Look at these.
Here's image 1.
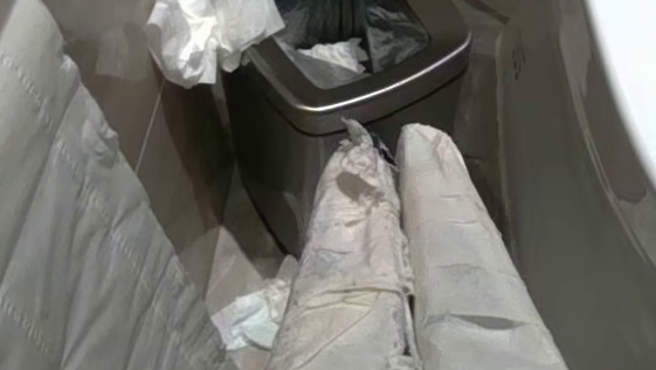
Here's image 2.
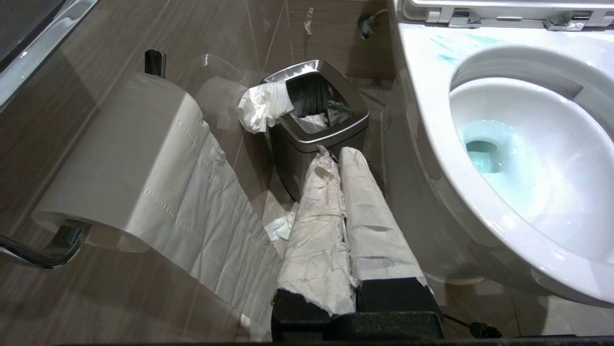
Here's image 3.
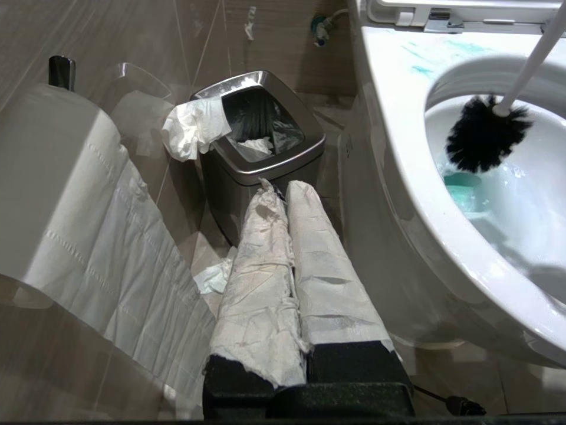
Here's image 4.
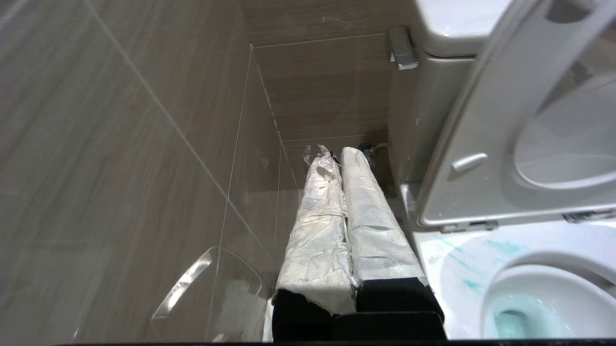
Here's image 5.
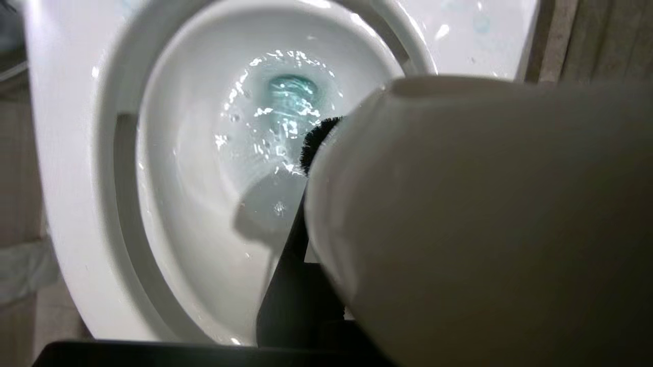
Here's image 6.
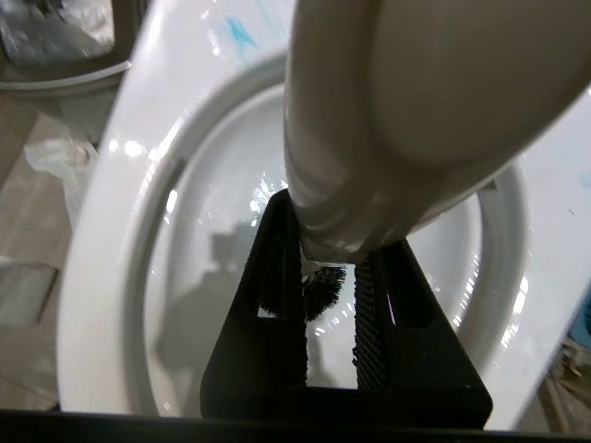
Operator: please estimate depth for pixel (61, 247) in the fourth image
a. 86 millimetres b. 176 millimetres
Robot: b
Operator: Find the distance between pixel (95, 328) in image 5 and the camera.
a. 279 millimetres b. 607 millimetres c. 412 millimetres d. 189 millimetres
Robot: a
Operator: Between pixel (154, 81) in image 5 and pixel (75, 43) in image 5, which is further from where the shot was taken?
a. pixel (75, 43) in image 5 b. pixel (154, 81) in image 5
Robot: b
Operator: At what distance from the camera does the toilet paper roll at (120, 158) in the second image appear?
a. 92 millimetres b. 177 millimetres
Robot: b
